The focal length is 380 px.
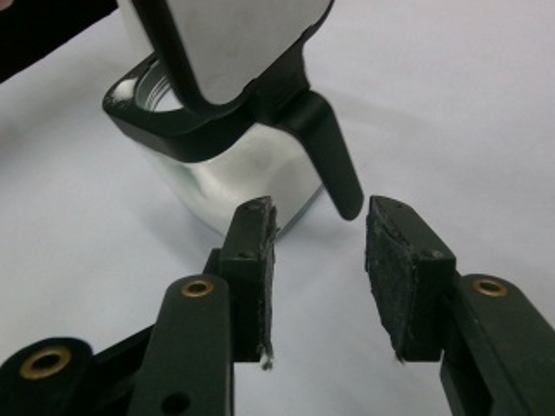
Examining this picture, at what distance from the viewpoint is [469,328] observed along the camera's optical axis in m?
0.062

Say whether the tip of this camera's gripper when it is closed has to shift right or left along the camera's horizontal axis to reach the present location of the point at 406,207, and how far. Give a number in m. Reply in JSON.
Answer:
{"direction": "right", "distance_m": 0.020}

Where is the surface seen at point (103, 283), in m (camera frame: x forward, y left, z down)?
(0.211, 0.096, 0.042)

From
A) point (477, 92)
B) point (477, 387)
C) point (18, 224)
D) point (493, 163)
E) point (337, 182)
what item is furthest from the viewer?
point (18, 224)

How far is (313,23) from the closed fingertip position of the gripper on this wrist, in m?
0.068

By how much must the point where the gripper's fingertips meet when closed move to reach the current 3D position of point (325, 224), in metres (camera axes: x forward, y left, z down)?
(0.077, -0.011, 0.002)

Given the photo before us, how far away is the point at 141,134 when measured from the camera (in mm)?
146

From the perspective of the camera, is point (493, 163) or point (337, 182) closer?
point (337, 182)

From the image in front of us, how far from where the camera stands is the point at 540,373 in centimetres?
4.9

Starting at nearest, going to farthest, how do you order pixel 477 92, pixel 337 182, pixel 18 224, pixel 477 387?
1. pixel 477 387
2. pixel 337 182
3. pixel 477 92
4. pixel 18 224

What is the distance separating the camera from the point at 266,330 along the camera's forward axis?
78mm

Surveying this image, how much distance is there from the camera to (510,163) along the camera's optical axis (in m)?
0.176

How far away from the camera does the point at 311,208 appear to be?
0.197 m

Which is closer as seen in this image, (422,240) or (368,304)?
(422,240)

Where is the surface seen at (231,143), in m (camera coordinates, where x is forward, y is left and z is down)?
(0.138, 0.017, -0.024)

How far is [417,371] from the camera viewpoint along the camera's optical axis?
0.445 feet

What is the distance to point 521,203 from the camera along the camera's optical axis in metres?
0.162

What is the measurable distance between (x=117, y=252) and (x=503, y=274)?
0.199 m

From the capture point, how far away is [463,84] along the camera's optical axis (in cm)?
22.0

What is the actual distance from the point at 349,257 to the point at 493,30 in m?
0.191

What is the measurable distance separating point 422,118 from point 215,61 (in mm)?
153

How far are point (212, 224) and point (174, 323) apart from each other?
0.462 ft

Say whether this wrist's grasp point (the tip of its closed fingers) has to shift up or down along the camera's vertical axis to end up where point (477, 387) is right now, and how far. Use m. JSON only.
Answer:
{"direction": "down", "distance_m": 0.024}

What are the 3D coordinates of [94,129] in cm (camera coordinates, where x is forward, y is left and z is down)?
(32.2, 15.4, -6.7)

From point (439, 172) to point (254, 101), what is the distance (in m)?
0.109

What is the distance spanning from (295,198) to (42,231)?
0.587 feet

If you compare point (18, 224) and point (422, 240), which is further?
point (18, 224)
